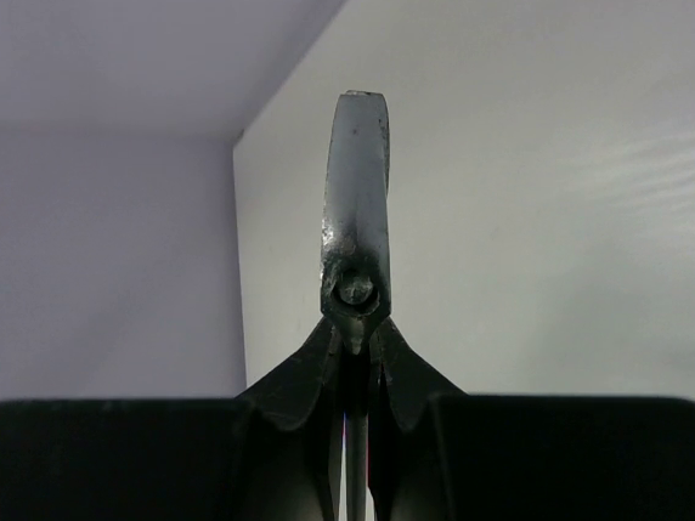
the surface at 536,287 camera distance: 23.1 cm
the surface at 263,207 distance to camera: 67.3 cm
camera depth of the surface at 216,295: 83.2 cm
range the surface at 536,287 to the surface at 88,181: 74.4 cm
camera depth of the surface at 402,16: 33.1 cm
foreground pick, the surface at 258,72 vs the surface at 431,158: the surface at 431,158
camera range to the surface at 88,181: 76.1 cm
